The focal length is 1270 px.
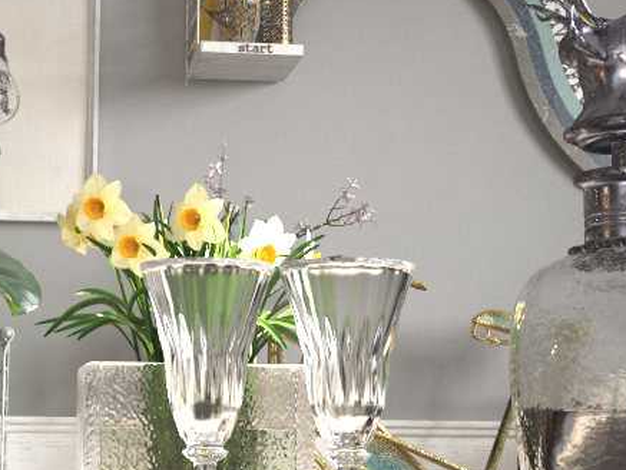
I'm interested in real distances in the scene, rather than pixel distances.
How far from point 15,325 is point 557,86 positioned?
1.58m

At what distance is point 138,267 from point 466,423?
7.57 ft

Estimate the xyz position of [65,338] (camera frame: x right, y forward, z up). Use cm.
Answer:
(-63, 319, -27)

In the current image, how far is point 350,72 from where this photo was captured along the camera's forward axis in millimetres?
3434

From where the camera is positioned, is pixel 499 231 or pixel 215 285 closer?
pixel 215 285

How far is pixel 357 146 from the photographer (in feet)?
11.2

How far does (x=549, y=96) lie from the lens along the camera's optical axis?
11.5 ft

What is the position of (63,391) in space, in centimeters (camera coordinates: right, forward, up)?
(-63, 317, -40)

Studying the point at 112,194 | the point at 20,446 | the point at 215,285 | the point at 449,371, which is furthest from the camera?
the point at 449,371

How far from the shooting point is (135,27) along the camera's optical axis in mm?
3325

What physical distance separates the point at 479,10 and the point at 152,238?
253cm

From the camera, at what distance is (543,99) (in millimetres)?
3499

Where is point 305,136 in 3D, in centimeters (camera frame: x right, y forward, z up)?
(-2, 339, 26)

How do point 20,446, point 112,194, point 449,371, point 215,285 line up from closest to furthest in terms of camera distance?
1. point 215,285
2. point 112,194
3. point 20,446
4. point 449,371

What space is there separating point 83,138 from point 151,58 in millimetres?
285

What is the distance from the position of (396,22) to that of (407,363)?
0.92 m

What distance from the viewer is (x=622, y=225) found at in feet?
2.46

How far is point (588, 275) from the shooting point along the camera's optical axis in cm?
72

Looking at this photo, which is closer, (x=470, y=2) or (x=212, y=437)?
(x=212, y=437)

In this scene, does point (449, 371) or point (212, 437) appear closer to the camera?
point (212, 437)

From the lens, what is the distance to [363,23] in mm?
3459

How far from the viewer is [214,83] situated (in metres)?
3.35

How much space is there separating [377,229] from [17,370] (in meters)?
1.01
